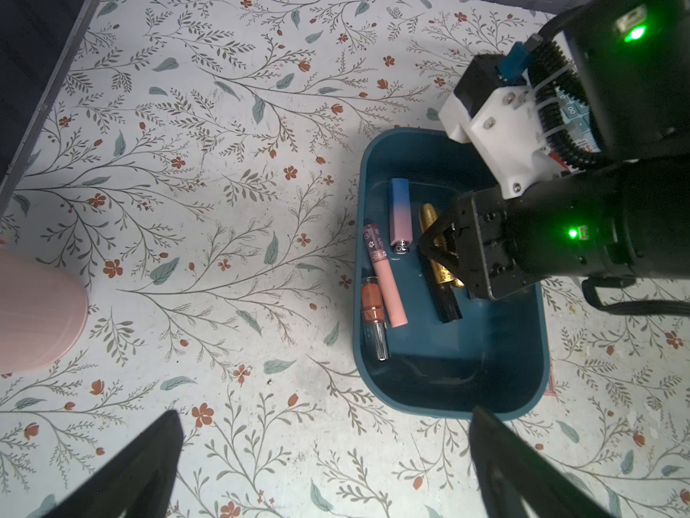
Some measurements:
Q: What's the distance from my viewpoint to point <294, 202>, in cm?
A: About 32.7 cm.
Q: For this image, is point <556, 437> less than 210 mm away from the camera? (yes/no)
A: No.
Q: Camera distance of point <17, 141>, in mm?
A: About 331 mm.
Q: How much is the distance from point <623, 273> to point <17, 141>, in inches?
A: About 23.4 in.
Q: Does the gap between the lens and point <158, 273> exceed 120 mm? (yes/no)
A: Yes.
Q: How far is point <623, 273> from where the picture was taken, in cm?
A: About 15.4 cm.
